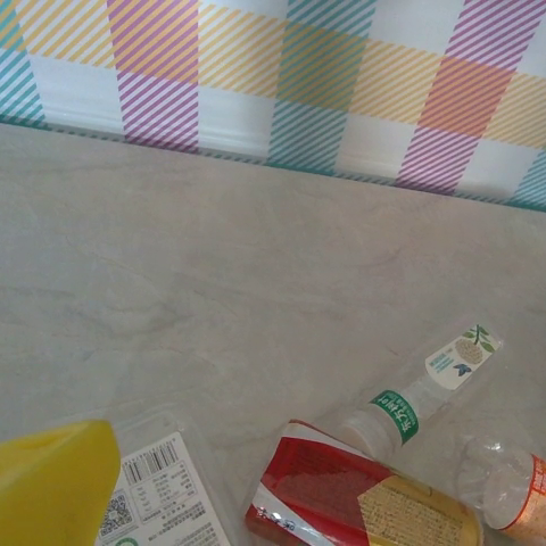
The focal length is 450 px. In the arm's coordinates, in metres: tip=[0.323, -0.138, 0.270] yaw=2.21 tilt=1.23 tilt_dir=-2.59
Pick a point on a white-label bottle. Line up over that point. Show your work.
White-label bottle: at (435, 381)
Where the gripper would land: below the image
Error right in the image ≈ 0.123 m
Error up in the image ≈ 0.138 m
Image right, in the arm's axes = (cos(yaw), sin(yaw)) = (cos(2.21), sin(2.21)) = (-0.597, 0.803)
Image up, in the arm's axes = (-sin(yaw), cos(yaw)) = (-0.803, -0.597)
Move = error right × image right + error up × image up = 0.123 × (-0.597, 0.803) + 0.138 × (-0.803, -0.597) = (-0.184, 0.016) m
Target = tip + move = (0.323, -0.138) + (-0.184, 0.016) = (0.139, -0.122) m
Length of the move = √((-0.184)² + 0.016²) = 0.185 m
Lined up already (within 0.02 m)? 0.185 ≥ 0.02, so no
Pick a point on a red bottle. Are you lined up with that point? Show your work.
Red bottle: at (321, 495)
Where the gripper would land: below the image
Error right in the image ≈ 0.036 m
Error up in the image ≈ 0.049 m
Image right, in the arm's axes = (cos(yaw), sin(yaw)) = (cos(2.21), sin(2.21)) = (-0.597, 0.803)
Image up, in the arm's axes = (-sin(yaw), cos(yaw)) = (-0.803, -0.597)
Move = error right × image right + error up × image up = 0.036 × (-0.597, 0.803) + 0.049 × (-0.803, -0.597) = (-0.061, 0.000) m
Target = tip + move = (0.323, -0.138) + (-0.061, 0.000) = (0.262, -0.138) m
Length of the move = √((-0.061)² + 0.000²) = 0.061 m
Lined up (within 0.02 m)? 0.061 ≥ 0.02, so no
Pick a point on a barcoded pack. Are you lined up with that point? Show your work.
Barcoded pack: at (162, 495)
Where the gripper would land: below the image
Error right in the image ≈ -0.054 m
Error up in the image ≈ 0.046 m
Image right, in the arm's axes = (cos(yaw), sin(yaw)) = (cos(2.21), sin(2.21)) = (-0.597, 0.803)
Image up, in the arm's axes = (-sin(yaw), cos(yaw)) = (-0.803, -0.597)
Move = error right × image right + error up × image up = -0.054 × (-0.597, 0.803) + 0.046 × (-0.803, -0.597) = (-0.005, -0.071) m
Target = tip + move = (0.323, -0.138) + (-0.005, -0.071) = (0.318, -0.209) m
Length of the move = √((-0.005)² + (-0.071)²) = 0.071 m
Lined up (within 0.02 m)? 0.071 ≥ 0.02, so no
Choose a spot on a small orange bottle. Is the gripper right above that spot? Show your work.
Small orange bottle: at (526, 495)
Where the gripper would land: below the image
Error right in the image ≈ 0.180 m
Error up in the image ≈ 0.061 m
Image right, in the arm's axes = (cos(yaw), sin(yaw)) = (cos(2.21), sin(2.21)) = (-0.597, 0.803)
Image up, in the arm's axes = (-sin(yaw), cos(yaw)) = (-0.803, -0.597)
Move = error right × image right + error up × image up = 0.180 × (-0.597, 0.803) + 0.061 × (-0.803, -0.597) = (-0.156, 0.108) m
Target = tip + move = (0.323, -0.138) + (-0.156, 0.108) = (0.167, -0.030) m
Length of the move = √((-0.156)² + 0.108²) = 0.190 m
Lined up (within 0.02 m)? 0.190 ≥ 0.02, so no
